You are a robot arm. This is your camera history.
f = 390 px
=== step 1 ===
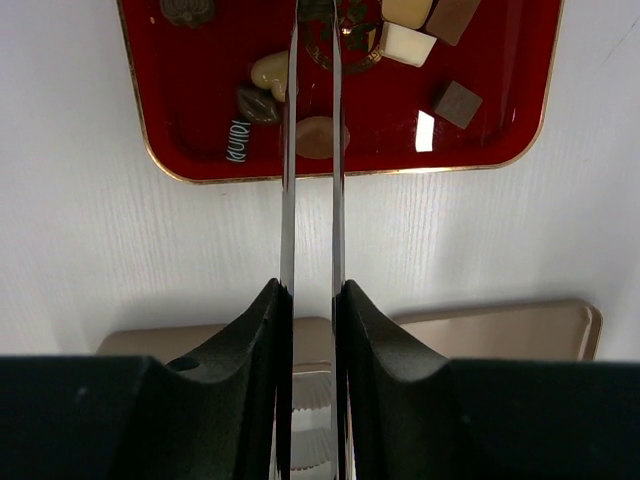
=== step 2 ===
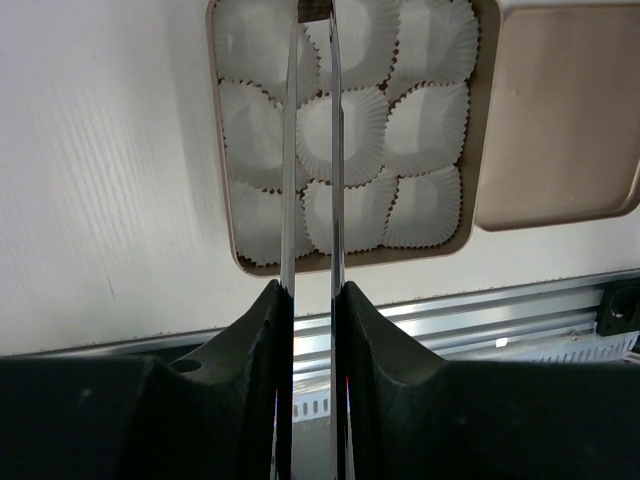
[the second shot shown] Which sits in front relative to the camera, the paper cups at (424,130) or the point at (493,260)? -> That would be the paper cups at (424,130).
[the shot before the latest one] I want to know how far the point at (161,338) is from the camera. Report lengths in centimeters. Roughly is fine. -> 28 cm.
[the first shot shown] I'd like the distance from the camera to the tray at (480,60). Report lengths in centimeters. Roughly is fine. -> 24 cm or so.
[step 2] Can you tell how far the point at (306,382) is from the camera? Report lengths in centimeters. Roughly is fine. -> That's 40 cm.
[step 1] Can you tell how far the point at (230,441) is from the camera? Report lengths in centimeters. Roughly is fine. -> 6 cm from the camera.
